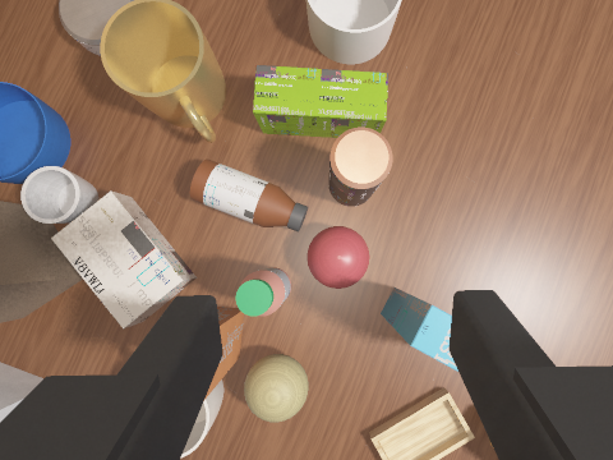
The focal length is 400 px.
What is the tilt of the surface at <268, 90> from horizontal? 0 deg.
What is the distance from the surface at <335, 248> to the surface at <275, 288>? 7.5 centimetres.
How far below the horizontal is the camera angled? 86 deg.
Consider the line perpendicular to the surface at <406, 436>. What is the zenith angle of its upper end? 0 deg.
